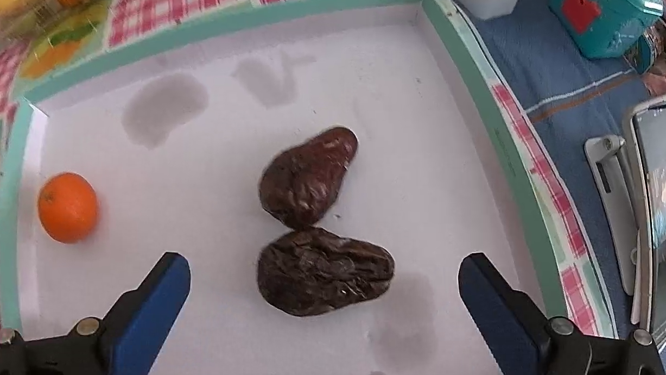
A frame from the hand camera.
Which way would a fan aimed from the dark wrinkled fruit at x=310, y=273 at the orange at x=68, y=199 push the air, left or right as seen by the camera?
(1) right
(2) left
(2)
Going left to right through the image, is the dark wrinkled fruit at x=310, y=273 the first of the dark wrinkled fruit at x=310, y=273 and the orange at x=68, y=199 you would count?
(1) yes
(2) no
(2)
